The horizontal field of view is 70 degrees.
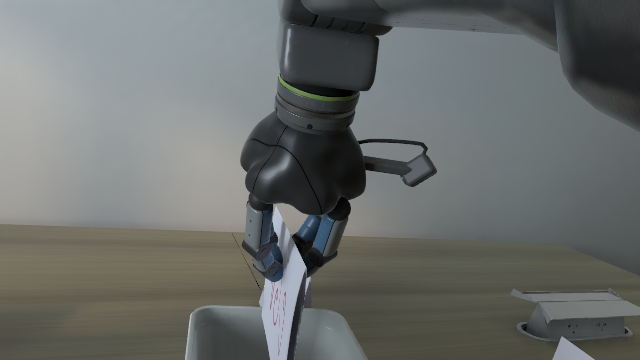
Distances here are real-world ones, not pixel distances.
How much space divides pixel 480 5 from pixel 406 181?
29.4 cm

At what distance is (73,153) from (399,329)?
0.930 meters

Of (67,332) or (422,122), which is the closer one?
(67,332)

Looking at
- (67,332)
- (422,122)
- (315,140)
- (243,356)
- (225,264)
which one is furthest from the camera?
(422,122)

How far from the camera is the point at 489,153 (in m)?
1.636

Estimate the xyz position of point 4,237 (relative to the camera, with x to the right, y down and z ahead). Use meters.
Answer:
(-0.680, 0.124, 0.983)

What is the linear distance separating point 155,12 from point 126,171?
42.7cm

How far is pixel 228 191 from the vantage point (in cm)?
134.6

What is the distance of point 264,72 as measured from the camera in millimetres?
1311

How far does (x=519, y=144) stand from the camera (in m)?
1.673

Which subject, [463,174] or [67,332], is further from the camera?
[463,174]

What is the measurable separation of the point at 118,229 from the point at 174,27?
0.545 meters

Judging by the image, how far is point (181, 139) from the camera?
127.2 centimetres

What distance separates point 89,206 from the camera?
1.228 metres

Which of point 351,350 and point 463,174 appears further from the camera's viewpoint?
point 463,174

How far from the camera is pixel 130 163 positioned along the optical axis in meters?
1.240

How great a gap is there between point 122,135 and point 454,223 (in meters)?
1.133

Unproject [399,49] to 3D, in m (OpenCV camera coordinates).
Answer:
(0.250, -0.411, 1.438)

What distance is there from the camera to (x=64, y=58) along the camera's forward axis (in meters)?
1.139

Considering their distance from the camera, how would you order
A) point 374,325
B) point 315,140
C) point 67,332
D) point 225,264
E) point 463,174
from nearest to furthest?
point 315,140 → point 67,332 → point 374,325 → point 225,264 → point 463,174

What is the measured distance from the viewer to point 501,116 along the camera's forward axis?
162.1cm

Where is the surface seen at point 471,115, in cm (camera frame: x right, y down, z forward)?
(52.4, -22.3, 157.8)

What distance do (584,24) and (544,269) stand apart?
4.728 ft
